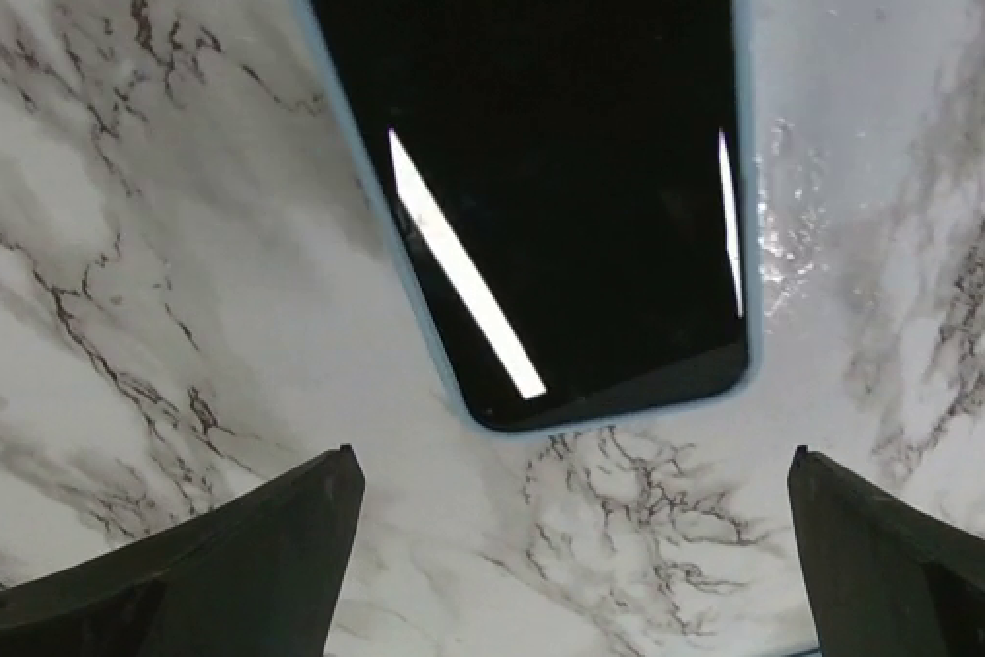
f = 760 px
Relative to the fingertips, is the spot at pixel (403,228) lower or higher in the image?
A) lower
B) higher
B)
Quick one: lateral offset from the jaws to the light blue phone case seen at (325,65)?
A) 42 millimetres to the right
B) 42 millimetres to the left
B)
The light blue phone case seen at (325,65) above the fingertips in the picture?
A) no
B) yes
B)
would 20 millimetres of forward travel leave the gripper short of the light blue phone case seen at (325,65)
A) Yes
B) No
A)
